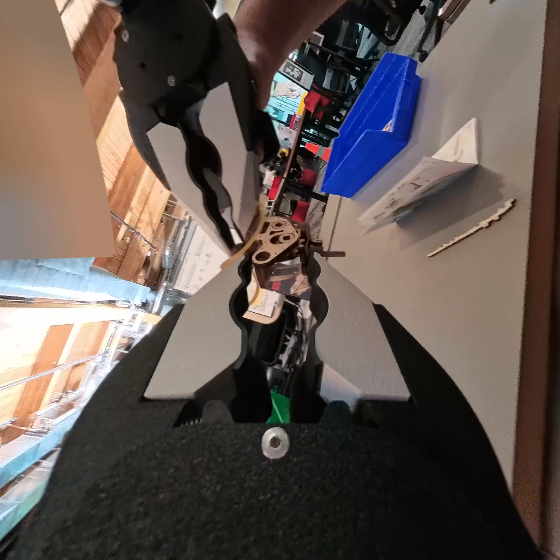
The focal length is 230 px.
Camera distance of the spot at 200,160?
6.5 inches

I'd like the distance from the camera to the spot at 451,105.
16.3 inches

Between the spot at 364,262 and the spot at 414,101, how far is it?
14.9 inches

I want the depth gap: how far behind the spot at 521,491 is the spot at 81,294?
99.4 inches

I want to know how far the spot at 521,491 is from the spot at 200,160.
14.3 inches

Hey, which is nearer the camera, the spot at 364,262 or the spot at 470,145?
The spot at 470,145

